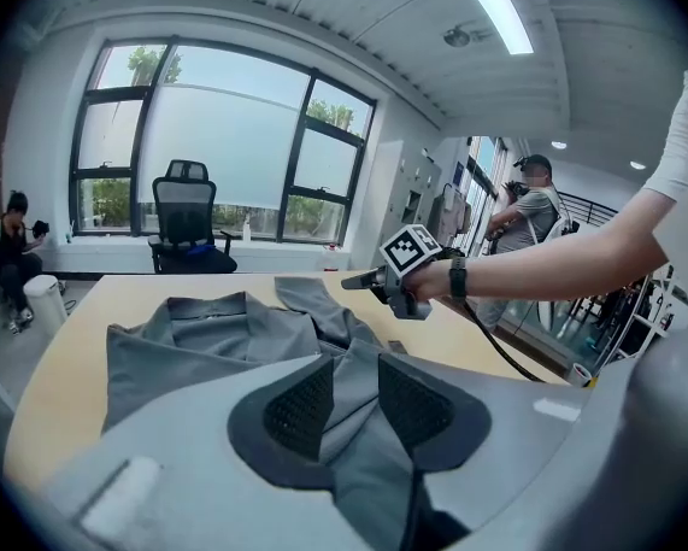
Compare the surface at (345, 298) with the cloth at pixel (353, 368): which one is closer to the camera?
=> The cloth at pixel (353, 368)
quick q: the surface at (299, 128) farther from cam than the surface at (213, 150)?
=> Yes
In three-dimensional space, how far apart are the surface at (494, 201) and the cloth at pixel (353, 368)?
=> About 25.1 ft
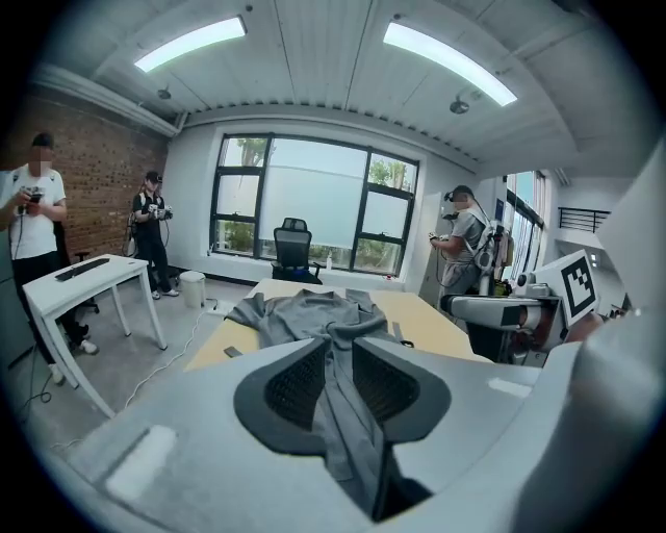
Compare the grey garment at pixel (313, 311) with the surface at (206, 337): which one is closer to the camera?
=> The grey garment at pixel (313, 311)
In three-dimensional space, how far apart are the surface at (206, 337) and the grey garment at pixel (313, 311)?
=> About 4.4 ft
